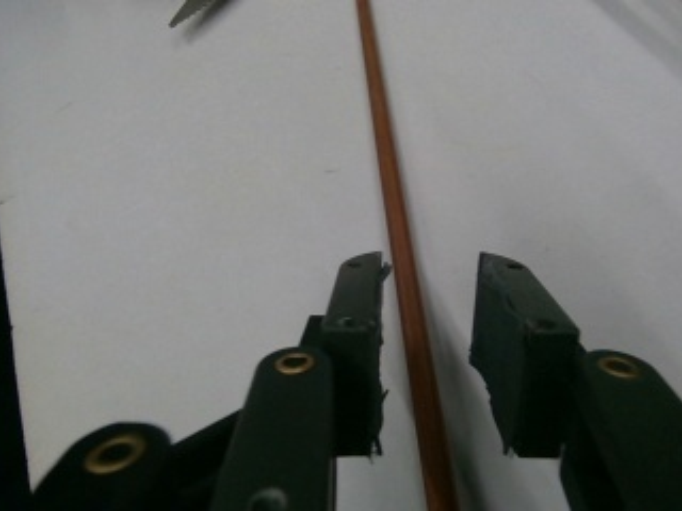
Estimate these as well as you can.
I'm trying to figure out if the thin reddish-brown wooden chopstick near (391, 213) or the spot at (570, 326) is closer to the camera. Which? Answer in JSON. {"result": "spot at (570, 326)"}
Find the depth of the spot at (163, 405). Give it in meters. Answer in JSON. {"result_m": 0.127}
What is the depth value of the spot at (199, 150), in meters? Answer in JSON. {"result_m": 0.168}
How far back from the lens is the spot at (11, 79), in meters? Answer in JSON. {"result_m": 0.204}
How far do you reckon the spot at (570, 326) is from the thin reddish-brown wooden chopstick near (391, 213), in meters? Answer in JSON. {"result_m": 0.080}
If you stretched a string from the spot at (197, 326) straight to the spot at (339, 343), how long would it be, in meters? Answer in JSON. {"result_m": 0.077}
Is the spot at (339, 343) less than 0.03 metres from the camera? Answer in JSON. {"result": false}
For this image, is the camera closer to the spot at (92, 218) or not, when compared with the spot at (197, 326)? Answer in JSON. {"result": false}
